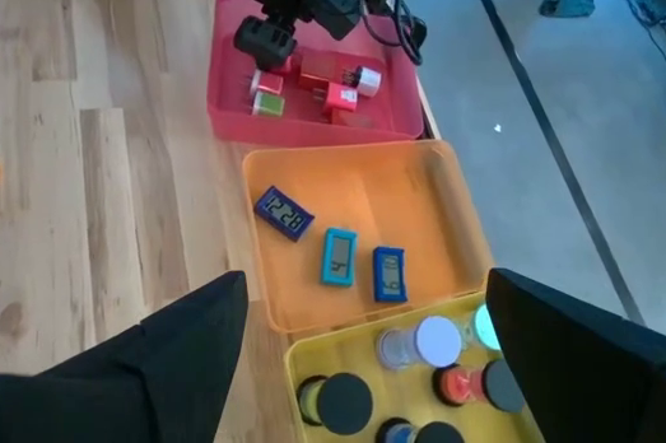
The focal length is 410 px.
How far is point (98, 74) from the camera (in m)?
0.48
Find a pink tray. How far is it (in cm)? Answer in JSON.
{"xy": [301, 129], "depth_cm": 47.2}
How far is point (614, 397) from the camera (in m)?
0.07
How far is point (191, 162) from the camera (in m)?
0.47
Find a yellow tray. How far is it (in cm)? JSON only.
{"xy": [326, 354], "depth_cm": 43.2}
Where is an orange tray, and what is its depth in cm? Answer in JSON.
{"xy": [383, 190], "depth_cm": 52.8}
